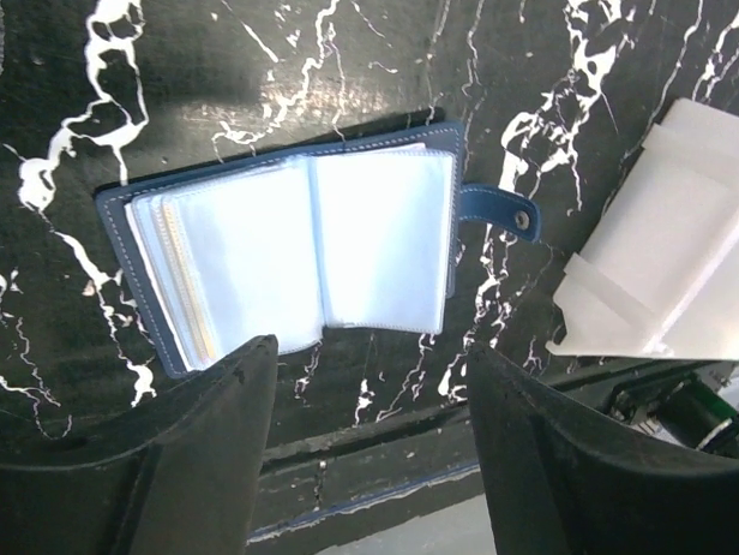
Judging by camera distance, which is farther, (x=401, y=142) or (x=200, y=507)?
(x=401, y=142)

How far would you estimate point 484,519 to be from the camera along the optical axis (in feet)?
1.749

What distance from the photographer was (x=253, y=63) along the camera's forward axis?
19.7 centimetres

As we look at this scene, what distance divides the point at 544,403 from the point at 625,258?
253 millimetres

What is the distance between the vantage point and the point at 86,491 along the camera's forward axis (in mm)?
54

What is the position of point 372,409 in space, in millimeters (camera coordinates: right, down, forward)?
(2, 89, 351)

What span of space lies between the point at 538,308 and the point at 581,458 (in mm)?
310

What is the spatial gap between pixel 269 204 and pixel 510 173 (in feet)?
0.445

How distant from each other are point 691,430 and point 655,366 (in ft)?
0.228

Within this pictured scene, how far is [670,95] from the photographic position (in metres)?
0.299

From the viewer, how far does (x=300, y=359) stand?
296 millimetres

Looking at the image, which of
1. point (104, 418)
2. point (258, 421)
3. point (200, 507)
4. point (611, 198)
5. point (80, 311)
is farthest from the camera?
point (611, 198)

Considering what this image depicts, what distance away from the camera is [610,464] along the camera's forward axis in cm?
6.1

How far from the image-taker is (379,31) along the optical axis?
21.0 centimetres

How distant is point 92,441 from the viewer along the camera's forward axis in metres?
0.075

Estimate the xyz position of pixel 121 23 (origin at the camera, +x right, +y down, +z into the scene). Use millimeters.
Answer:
(-82, -84, 173)

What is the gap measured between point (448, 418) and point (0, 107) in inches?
13.23

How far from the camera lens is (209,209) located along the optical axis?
0.212 metres

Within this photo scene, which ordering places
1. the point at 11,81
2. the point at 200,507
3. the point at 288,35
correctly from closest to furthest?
1. the point at 200,507
2. the point at 11,81
3. the point at 288,35

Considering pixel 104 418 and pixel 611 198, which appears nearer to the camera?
pixel 104 418

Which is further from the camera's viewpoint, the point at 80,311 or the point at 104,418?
the point at 104,418

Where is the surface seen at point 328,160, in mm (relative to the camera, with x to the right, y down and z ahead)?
(-17, -49, 221)

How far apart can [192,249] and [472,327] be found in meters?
0.195
